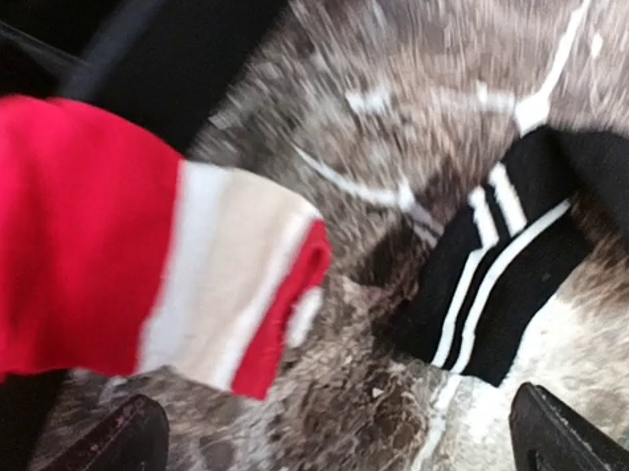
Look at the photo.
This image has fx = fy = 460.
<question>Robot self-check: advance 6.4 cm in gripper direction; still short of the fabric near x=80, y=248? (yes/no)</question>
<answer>no</answer>
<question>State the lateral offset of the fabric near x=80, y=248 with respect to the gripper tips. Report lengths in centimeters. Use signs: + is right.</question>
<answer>-7.2</answer>
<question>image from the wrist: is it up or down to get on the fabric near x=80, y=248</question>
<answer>up</answer>
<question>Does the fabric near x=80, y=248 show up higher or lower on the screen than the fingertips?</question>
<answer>higher</answer>
